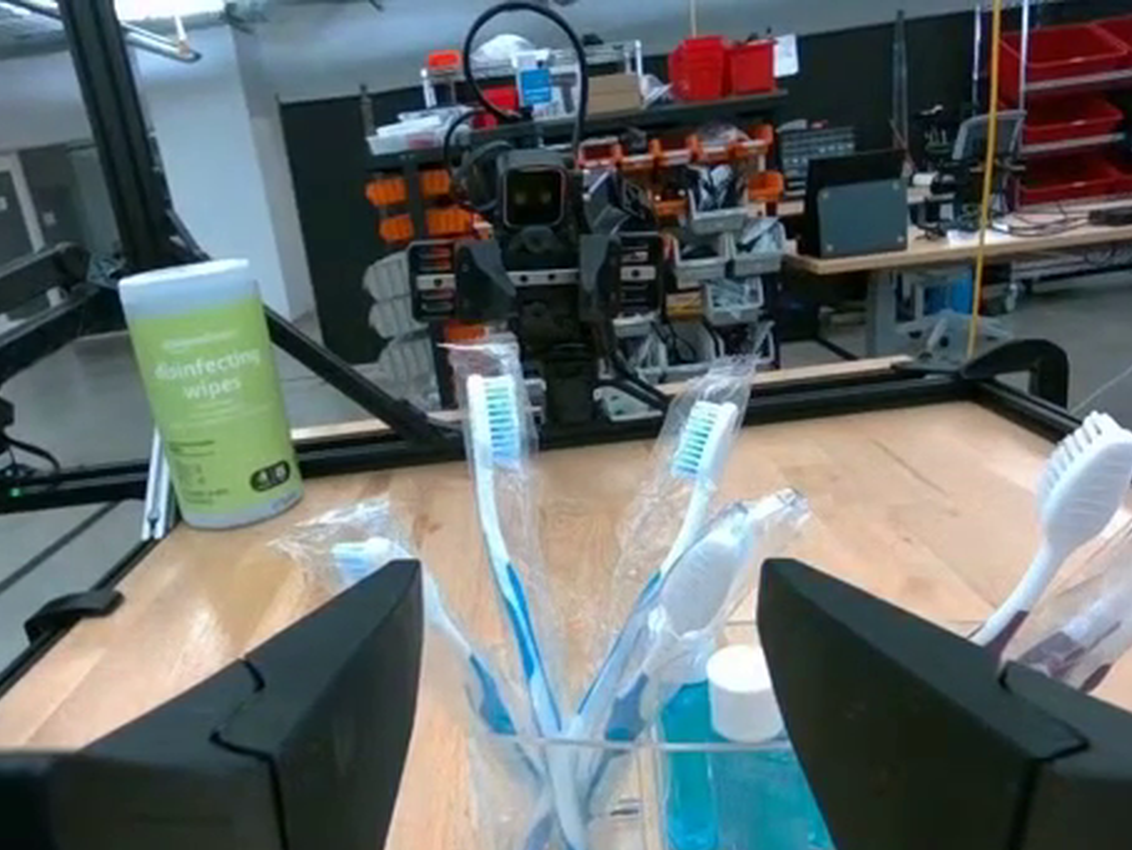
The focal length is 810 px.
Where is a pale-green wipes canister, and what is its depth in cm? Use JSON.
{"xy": [195, 307], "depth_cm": 61.3}
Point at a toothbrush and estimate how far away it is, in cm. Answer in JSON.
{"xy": [1093, 459], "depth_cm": 17.8}
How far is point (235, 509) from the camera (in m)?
0.664
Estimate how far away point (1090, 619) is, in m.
0.201
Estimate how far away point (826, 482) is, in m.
0.600
